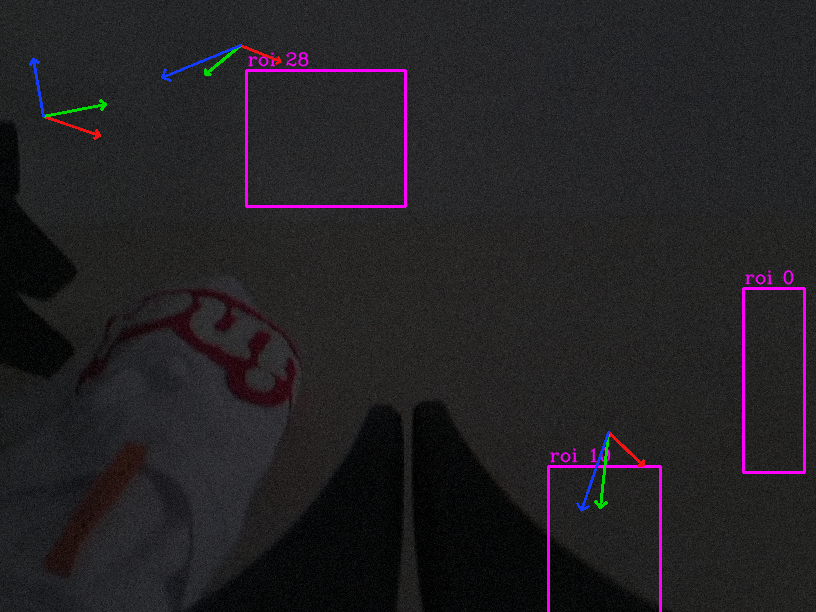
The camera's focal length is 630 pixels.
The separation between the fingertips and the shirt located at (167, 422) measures 25.1 cm.
